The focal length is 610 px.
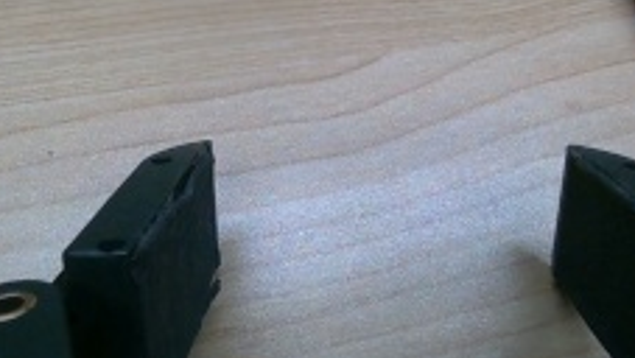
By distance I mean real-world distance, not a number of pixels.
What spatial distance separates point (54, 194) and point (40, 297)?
0.06 meters

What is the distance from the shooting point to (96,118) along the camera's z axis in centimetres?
12.5

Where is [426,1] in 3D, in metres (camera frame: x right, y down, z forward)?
(0.025, -0.041, 0.139)

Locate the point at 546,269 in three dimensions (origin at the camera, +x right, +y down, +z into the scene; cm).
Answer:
(4.2, 1.6, 11.0)

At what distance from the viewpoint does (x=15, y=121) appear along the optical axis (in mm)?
124

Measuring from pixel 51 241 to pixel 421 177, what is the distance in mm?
70

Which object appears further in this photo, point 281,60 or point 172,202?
point 281,60

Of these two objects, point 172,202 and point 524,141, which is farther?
point 524,141

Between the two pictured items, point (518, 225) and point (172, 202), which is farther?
point (518, 225)

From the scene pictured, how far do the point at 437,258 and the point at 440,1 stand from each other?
2.47 inches

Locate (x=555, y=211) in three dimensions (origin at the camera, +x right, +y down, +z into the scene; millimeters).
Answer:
(46, 6, 115)

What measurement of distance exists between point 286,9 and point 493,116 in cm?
5.2

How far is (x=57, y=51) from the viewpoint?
0.13 m

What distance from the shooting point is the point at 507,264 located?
0.11 meters

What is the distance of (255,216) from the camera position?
115mm

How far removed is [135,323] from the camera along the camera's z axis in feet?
0.22

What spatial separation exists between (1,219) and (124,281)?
2.47 inches

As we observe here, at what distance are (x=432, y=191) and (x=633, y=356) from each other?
1.93 inches

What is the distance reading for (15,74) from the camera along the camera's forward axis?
0.13 m

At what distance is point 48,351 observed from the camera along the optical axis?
2.31 inches

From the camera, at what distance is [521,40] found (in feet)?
0.44
